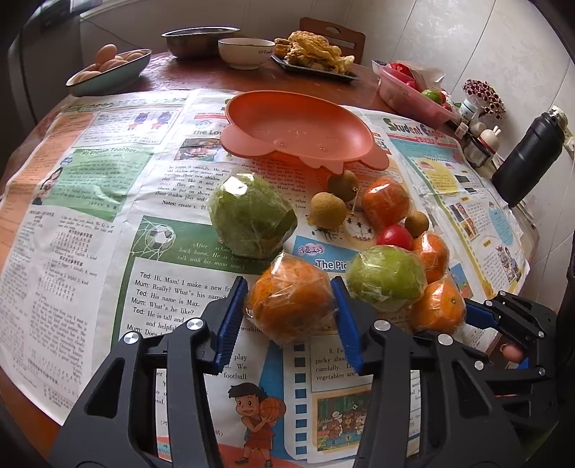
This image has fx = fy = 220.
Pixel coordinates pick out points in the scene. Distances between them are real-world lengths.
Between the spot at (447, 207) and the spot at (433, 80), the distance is 43 cm.
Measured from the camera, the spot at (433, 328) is 11 cm away.
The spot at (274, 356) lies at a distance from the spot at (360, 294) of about 6 cm.
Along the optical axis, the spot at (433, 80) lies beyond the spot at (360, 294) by 26 cm.
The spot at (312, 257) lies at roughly 15 cm from the camera.
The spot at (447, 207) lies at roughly 23 cm from the camera.
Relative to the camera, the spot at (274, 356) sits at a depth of 11 cm.
